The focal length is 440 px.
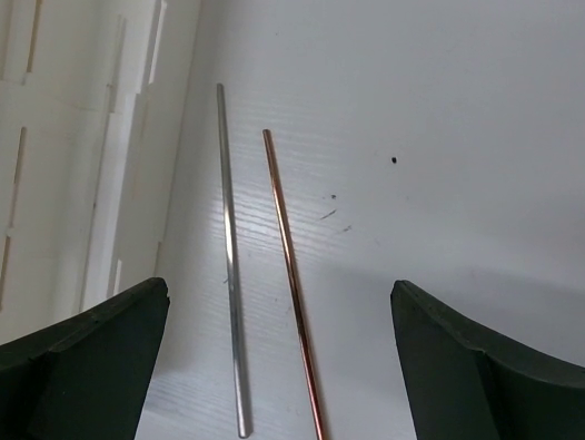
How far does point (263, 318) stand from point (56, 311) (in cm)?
15.8

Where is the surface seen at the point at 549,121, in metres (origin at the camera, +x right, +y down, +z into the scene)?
(0.146, -0.055, 0.246)

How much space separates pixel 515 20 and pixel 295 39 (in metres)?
0.131

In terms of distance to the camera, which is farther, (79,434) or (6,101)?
(6,101)

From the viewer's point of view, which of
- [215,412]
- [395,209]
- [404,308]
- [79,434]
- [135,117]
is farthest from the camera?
[215,412]

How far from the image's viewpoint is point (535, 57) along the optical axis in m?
0.249

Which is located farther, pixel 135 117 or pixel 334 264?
pixel 334 264

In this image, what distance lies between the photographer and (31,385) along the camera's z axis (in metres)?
0.073

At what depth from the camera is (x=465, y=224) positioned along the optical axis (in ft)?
0.836

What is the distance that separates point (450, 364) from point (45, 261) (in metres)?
0.300

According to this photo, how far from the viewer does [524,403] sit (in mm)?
62

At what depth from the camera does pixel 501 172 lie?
25.1 centimetres

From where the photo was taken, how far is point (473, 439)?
0.263ft

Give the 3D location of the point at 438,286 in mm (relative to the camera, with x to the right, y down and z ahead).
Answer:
(87, 40, 257)

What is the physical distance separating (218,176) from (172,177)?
0.033m

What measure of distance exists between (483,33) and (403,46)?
46mm

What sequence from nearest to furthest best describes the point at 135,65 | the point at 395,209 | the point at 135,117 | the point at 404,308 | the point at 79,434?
the point at 79,434 → the point at 404,308 → the point at 135,117 → the point at 395,209 → the point at 135,65

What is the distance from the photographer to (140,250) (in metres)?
0.276

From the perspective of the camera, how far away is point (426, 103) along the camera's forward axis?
26.3cm

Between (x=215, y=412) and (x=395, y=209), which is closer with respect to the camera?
(x=395, y=209)

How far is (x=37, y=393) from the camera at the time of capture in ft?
0.245

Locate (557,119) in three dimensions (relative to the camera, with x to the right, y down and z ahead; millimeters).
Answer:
(150, -56, 245)

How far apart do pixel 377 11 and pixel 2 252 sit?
0.280m
